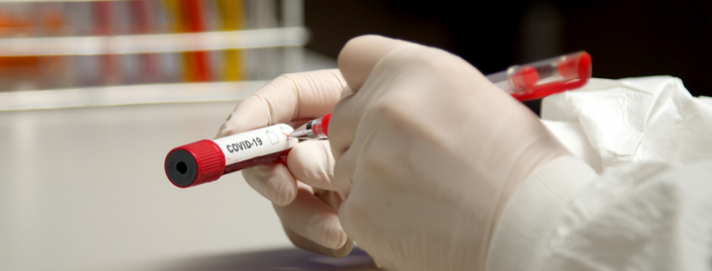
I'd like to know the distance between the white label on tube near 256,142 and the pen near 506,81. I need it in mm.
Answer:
120 millimeters.
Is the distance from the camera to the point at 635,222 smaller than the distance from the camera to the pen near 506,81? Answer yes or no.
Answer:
Yes.
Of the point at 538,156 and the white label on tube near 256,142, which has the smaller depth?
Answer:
The point at 538,156.
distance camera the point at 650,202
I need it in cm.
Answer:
20.6 centimeters.
